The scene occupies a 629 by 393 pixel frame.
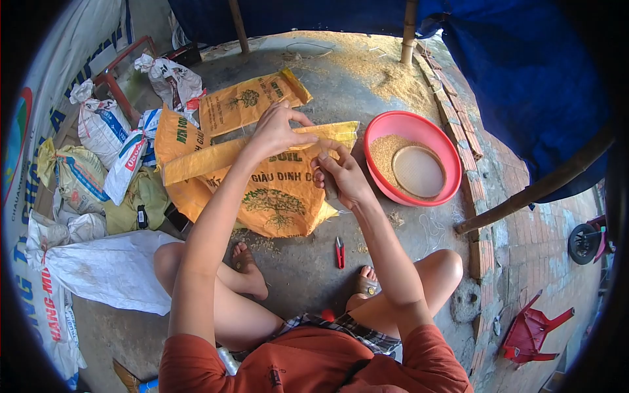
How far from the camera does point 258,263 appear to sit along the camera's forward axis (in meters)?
0.699

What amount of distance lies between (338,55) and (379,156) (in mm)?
1003

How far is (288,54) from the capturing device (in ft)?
4.052

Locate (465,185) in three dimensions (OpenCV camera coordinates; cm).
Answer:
(77.6, -5.2, 80.5)

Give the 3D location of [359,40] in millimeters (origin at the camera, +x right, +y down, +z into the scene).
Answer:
(438, -1434, 1422)

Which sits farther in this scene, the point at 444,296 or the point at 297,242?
the point at 297,242

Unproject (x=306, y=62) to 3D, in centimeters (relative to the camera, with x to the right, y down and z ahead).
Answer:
(-4.1, -93.4, 119.4)

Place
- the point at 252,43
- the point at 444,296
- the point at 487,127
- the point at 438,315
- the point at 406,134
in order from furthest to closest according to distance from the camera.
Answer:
1. the point at 252,43
2. the point at 406,134
3. the point at 438,315
4. the point at 487,127
5. the point at 444,296

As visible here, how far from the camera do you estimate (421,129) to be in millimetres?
858

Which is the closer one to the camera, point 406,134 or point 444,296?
point 444,296

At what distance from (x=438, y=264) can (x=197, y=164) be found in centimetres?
51.2

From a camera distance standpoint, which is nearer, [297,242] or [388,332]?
[388,332]

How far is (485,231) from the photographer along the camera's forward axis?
66.1cm

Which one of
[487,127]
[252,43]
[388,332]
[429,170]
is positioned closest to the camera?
[388,332]

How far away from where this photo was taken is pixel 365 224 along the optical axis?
1.056ft

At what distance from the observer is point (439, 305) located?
1.014 ft

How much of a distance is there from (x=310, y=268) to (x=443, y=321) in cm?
62.4

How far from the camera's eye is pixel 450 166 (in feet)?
2.527

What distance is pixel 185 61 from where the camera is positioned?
1.270 metres

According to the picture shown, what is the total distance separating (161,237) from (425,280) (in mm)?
899

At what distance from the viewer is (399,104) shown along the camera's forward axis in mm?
1052

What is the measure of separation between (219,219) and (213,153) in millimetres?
138

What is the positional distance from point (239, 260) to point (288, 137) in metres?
0.527
